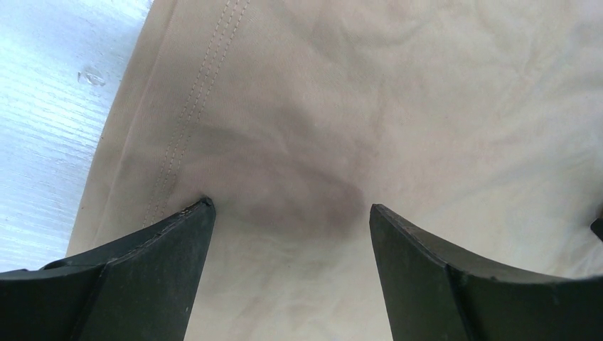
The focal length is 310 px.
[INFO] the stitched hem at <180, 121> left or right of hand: Left.
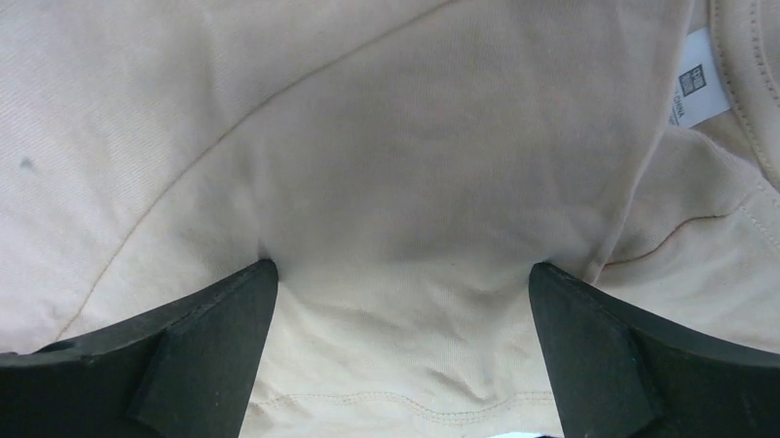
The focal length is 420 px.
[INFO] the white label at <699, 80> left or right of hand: Right.
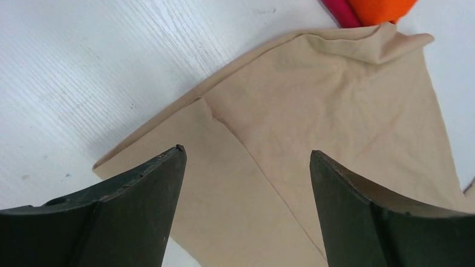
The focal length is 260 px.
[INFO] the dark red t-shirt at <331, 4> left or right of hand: Right.
